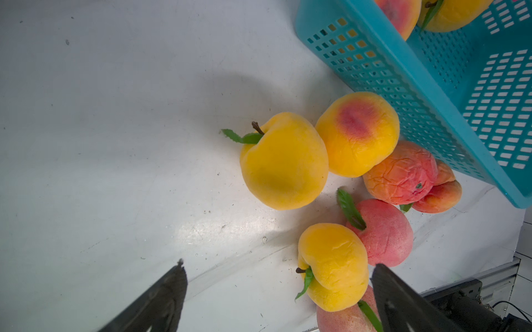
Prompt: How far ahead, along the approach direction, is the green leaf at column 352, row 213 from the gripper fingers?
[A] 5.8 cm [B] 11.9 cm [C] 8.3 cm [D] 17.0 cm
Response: B

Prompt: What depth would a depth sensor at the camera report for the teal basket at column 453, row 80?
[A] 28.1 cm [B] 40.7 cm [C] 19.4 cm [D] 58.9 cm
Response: A

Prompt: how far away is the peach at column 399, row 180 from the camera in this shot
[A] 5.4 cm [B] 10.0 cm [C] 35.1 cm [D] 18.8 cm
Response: D

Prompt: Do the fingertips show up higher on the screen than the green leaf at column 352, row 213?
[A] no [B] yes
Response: A

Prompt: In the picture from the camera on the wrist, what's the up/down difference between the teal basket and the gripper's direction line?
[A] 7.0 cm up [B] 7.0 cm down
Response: A

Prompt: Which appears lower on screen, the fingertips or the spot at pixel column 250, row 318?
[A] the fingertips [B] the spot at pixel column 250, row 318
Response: B

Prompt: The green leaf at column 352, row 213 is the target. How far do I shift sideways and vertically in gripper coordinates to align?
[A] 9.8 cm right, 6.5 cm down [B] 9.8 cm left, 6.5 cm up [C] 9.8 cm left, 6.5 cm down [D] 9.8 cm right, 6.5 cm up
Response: A

